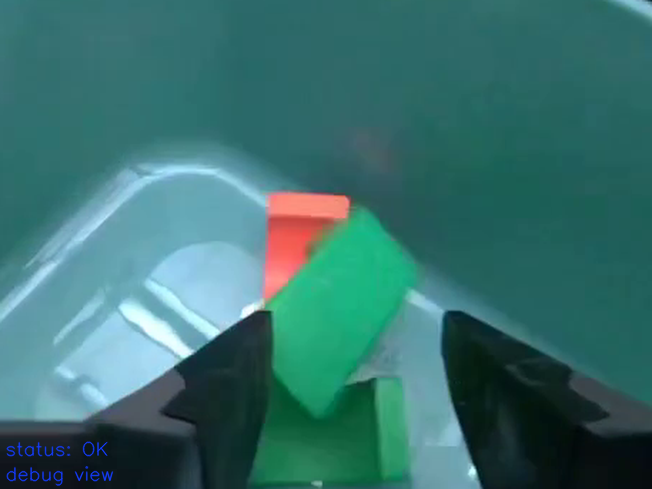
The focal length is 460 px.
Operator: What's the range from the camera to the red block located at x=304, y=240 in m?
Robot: The depth at the red block located at x=304, y=240 is 0.150 m.
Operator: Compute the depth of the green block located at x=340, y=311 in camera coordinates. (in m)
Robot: The camera sees the green block located at x=340, y=311 at a depth of 0.127 m.
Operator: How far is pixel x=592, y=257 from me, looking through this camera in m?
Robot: Relative to the camera, pixel x=592, y=257 sits at a depth of 0.145 m.
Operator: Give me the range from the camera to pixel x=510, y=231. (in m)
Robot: Looking through the camera, pixel x=510, y=231 is about 0.157 m away.
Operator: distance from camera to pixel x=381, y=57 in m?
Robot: Seen from the camera, pixel x=381, y=57 lies at a depth of 0.142 m.
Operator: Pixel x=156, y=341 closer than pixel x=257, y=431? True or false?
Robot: false
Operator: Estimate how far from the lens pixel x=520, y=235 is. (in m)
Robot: The camera is separated from pixel x=520, y=235 by 0.156 m.
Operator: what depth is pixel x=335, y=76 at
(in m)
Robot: Measured from the camera, pixel x=335, y=76 is 0.156 m away.
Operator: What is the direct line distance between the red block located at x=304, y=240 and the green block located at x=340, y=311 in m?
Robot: distance from the red block located at x=304, y=240 to the green block located at x=340, y=311 is roughly 0.032 m
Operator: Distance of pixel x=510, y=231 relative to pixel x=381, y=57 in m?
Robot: The real-world distance between pixel x=381, y=57 and pixel x=510, y=231 is approximately 0.071 m.
